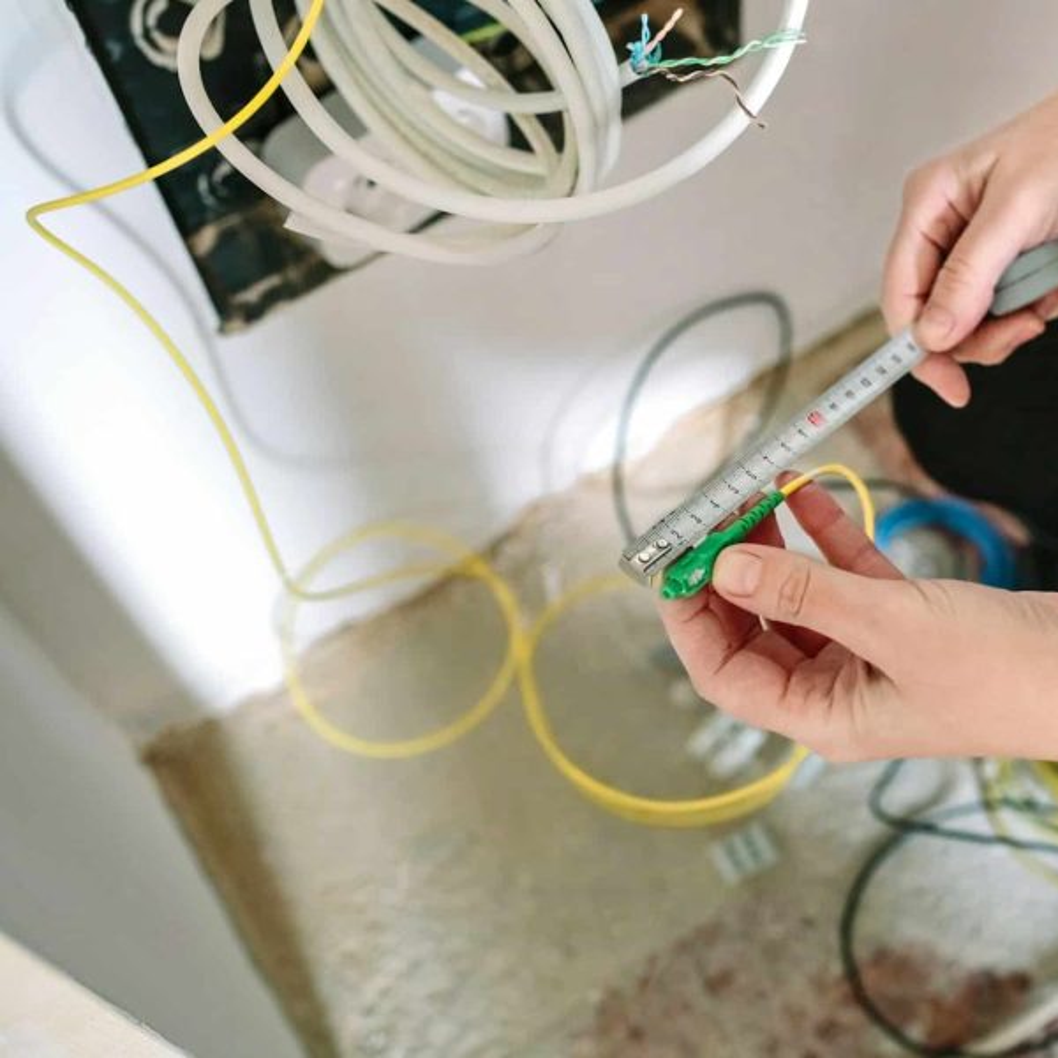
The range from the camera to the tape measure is 73.1 cm.
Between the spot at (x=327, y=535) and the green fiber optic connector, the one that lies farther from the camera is the spot at (x=327, y=535).
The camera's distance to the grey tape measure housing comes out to 74.3 cm.
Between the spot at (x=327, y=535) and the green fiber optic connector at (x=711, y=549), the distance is 33.0 cm.
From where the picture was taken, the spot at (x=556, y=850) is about 100.7 cm away.
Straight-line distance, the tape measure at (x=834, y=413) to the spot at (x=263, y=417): 28.4 cm.
